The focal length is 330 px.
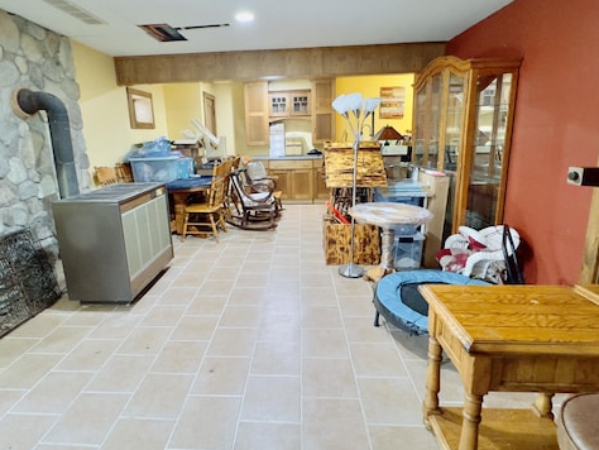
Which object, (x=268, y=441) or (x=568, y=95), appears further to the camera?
(x=568, y=95)

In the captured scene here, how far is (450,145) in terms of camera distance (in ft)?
11.1

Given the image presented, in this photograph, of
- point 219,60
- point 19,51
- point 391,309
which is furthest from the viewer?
point 219,60

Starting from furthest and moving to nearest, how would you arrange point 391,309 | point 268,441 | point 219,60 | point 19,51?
point 219,60 → point 19,51 → point 391,309 → point 268,441

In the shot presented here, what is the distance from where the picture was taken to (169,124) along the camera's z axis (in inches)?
231

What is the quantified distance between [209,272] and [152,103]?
3.08 meters

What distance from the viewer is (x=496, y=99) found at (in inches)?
113

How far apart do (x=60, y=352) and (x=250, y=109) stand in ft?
16.8

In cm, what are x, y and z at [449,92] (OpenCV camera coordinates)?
(144, -130, 325)

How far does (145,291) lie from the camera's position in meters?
2.95

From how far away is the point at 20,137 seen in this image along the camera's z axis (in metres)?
2.64

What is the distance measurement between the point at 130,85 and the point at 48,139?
1519mm

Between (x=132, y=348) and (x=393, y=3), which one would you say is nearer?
(x=132, y=348)

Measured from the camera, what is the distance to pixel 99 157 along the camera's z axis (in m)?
3.62

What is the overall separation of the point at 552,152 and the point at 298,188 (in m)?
4.28

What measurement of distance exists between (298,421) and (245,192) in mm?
3746

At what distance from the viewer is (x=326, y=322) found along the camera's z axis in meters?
2.51

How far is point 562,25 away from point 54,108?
390cm

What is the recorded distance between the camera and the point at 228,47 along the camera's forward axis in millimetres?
3687

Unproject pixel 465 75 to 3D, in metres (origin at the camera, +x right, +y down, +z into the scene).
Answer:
(1.40, -1.29, 2.85)

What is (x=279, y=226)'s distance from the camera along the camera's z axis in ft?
16.1

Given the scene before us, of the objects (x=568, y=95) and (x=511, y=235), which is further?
(x=511, y=235)

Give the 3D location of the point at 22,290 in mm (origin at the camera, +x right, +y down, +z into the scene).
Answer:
(-2181, 502, 2486)
